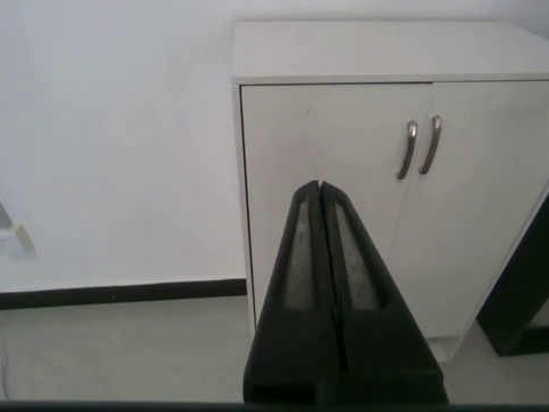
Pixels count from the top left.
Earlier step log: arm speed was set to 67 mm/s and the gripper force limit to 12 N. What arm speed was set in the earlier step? The arm speed was set to 67 mm/s.
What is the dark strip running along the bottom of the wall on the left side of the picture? A black baseboard
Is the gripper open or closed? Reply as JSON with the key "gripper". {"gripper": "closed"}
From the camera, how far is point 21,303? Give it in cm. 107.0
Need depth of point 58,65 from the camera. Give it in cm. 68.6
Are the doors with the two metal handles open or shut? Shut
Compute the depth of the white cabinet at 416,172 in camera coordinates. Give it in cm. 54.7
